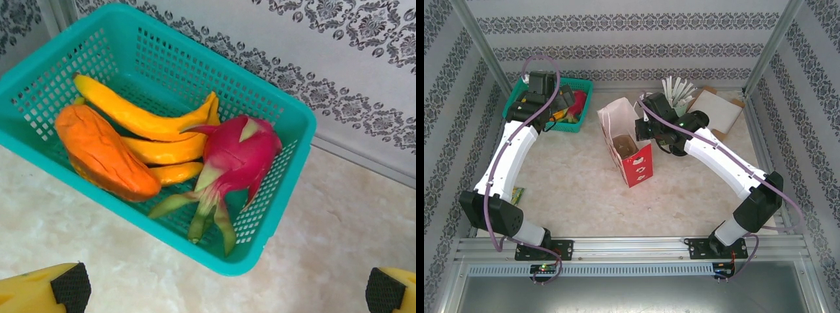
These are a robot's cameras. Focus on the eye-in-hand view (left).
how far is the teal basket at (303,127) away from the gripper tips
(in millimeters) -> Estimated at 342 millimeters.
